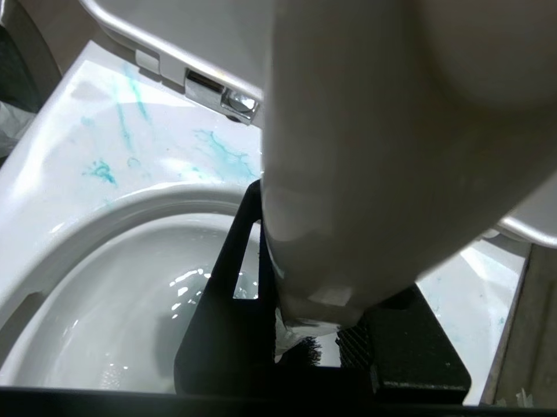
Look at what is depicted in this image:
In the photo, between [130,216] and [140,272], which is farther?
[140,272]

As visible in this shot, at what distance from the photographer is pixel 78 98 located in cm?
27.3

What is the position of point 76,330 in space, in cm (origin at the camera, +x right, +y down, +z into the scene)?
(-17.7, 10.8, 32.0)

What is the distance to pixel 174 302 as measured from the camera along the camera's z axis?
0.396 m

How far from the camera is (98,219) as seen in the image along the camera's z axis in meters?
0.260

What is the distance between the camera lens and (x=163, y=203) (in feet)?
0.931

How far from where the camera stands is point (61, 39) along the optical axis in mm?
642

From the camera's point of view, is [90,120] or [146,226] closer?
[90,120]

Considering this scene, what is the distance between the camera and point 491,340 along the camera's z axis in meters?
0.294

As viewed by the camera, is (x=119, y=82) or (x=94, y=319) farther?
(x=94, y=319)

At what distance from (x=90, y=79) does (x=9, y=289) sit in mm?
161

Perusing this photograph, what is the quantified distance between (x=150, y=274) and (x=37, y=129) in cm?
16.1

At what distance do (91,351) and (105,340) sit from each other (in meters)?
0.015

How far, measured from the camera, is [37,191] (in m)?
0.249

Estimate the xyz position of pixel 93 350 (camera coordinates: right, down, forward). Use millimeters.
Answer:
(-170, 131, 335)

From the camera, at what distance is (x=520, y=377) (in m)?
0.714

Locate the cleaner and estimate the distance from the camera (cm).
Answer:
(123, 124), 27.4 cm

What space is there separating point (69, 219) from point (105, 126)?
7.3 centimetres
